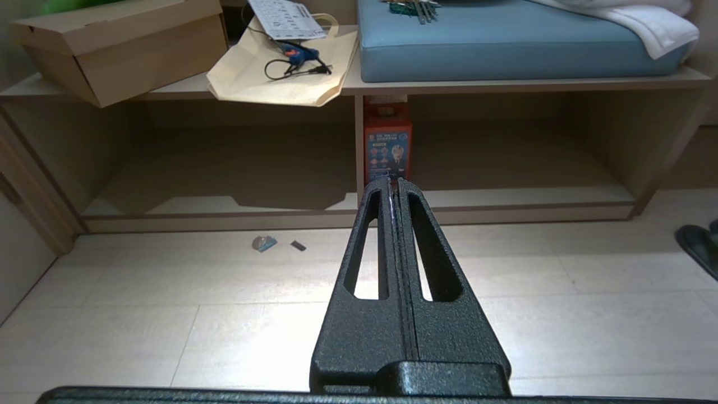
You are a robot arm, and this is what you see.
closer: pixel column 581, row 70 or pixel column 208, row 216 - Pixel column 581, row 70.
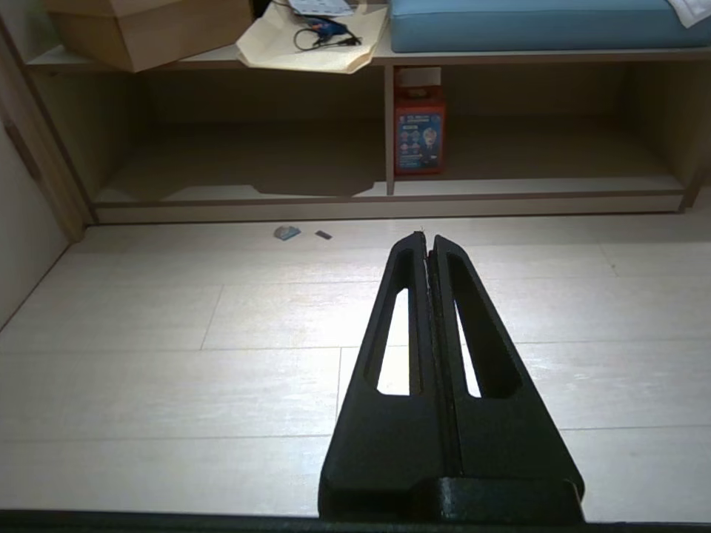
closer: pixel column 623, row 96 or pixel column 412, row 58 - Pixel column 412, row 58.
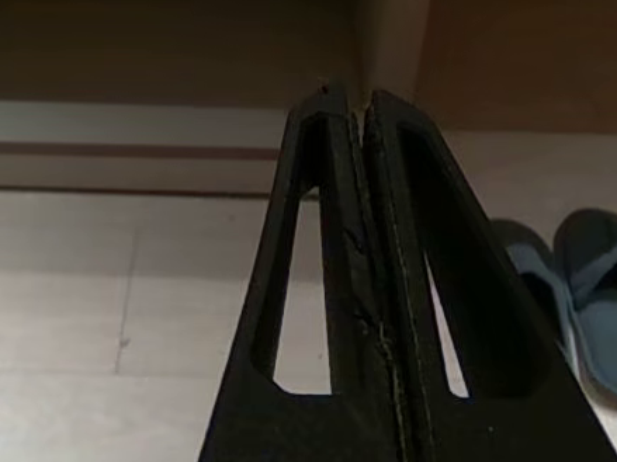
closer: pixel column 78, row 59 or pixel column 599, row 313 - Pixel column 599, row 313.
